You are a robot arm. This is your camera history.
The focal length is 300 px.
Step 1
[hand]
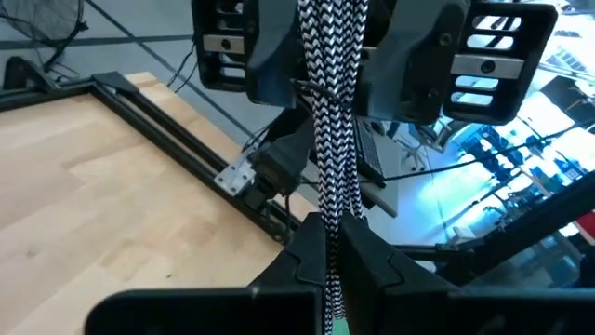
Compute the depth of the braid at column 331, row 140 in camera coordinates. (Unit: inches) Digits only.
3.8

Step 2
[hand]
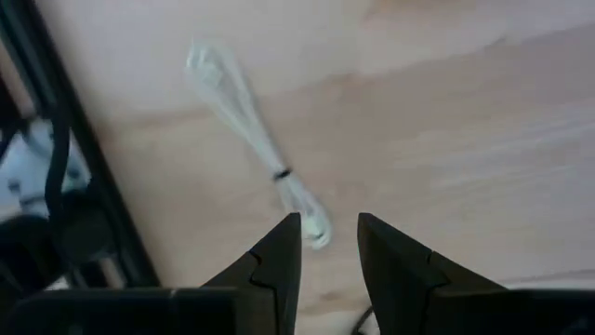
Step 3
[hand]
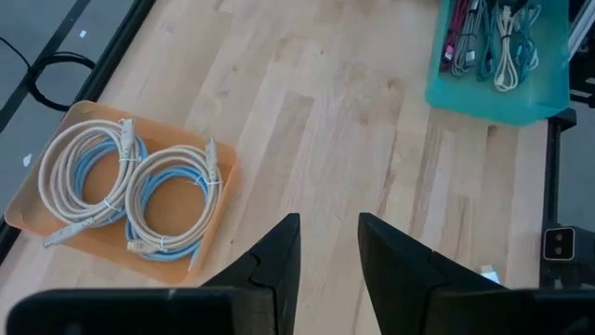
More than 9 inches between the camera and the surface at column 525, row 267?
Yes

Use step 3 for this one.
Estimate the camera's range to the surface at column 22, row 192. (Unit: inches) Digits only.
15.3

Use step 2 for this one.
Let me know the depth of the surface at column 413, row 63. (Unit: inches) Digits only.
7.8

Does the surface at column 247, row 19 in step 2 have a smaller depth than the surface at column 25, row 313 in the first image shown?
Yes

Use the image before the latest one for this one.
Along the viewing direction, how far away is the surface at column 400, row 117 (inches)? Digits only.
8.4

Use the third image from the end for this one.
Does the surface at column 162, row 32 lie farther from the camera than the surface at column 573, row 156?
No

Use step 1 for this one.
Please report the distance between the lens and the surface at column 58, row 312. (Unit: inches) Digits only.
12.5

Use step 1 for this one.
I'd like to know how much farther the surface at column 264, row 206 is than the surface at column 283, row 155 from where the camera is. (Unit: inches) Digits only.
3.2

